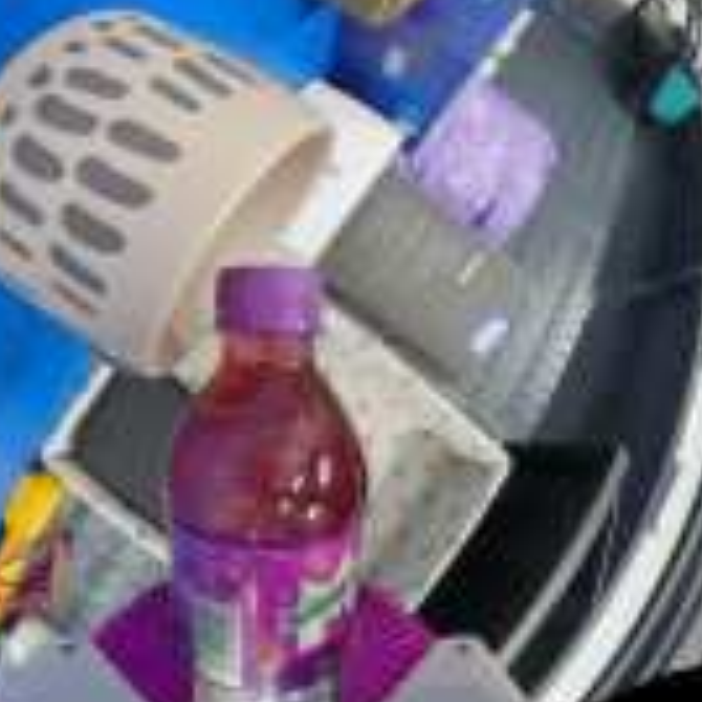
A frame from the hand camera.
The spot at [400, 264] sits 43 cm from the camera.
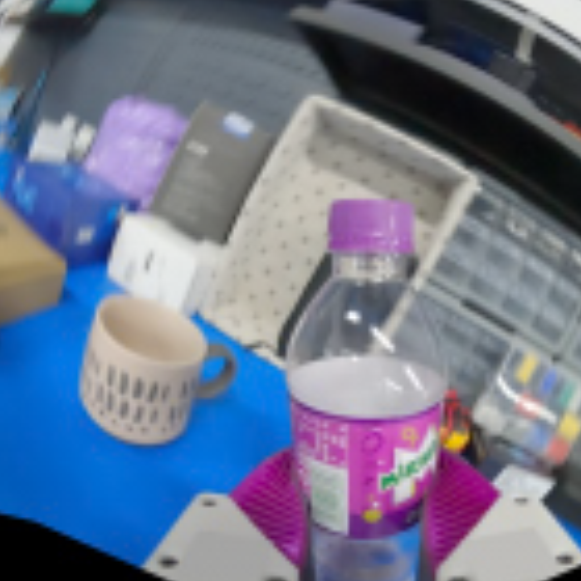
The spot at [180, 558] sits 7 cm from the camera.
